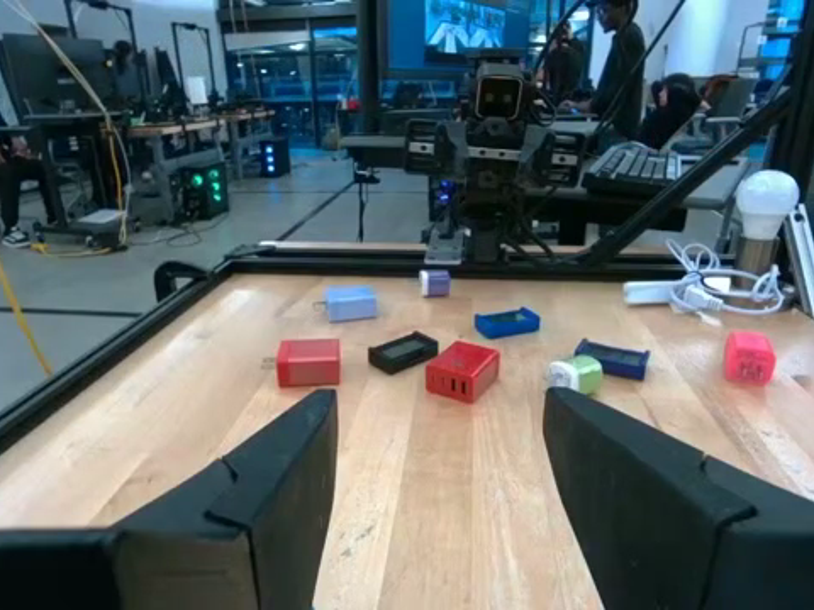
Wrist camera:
1. The red block seen at column 463, row 370 — how wide is it in reality?
About 5.8 centimetres.
2. What's the depth of the red block seen at column 463, row 370 in this frame?
About 46.1 centimetres.
